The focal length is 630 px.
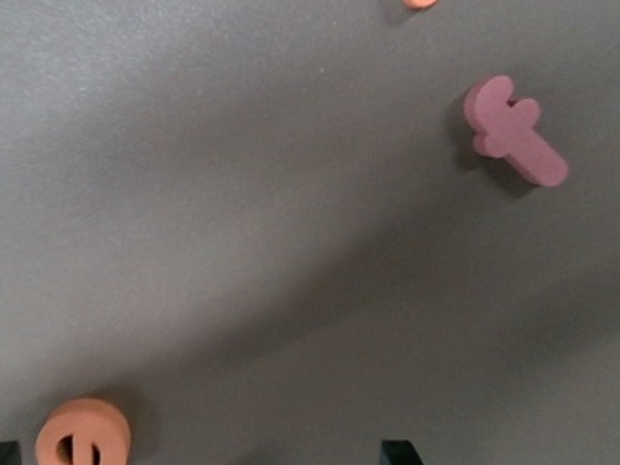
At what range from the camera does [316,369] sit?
182 millimetres

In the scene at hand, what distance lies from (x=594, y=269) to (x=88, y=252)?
5.54 inches

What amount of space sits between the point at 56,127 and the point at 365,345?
0.340ft

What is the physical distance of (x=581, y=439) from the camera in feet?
0.650

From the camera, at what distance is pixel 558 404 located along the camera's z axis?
194 mm

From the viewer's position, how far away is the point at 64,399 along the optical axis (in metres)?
0.174

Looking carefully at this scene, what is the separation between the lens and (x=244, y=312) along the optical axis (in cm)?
17.5

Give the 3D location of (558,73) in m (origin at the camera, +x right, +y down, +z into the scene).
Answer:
(0.065, -0.042, 0.172)

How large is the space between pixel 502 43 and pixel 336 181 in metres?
0.055

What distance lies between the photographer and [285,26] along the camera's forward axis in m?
0.159

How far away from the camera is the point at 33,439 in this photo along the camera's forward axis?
6.92 inches

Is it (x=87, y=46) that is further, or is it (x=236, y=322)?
(x=236, y=322)

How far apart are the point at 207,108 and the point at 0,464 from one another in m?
0.097

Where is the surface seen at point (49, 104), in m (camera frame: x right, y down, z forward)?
(-0.067, -0.033, 0.155)

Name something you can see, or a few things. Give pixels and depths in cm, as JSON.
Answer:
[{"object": "maroon letter", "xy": [513, 130], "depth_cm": 16.7}]

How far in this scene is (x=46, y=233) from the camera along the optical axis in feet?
0.534
